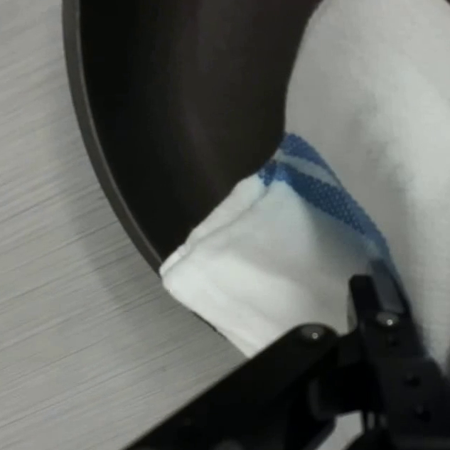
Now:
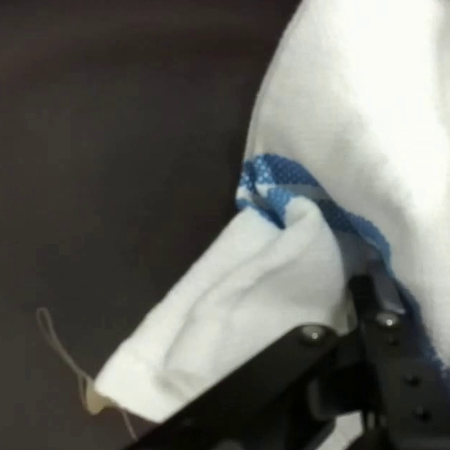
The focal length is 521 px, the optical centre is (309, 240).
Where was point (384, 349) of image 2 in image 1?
on the gripper
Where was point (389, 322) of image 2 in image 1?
on the gripper
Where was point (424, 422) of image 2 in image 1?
on the gripper
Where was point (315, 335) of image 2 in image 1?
on the gripper
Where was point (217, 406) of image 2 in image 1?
on the gripper
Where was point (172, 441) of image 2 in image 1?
on the gripper
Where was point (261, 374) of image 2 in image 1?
on the gripper
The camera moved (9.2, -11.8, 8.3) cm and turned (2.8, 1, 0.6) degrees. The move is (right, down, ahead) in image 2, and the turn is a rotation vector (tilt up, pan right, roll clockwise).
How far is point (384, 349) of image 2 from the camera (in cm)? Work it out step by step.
Match in image 1: it moves with the camera, so can't triangulate
Depth ≈ 11.5 cm
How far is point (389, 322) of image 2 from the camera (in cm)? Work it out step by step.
Match in image 1: it moves with the camera, so can't triangulate
Depth ≈ 12.7 cm
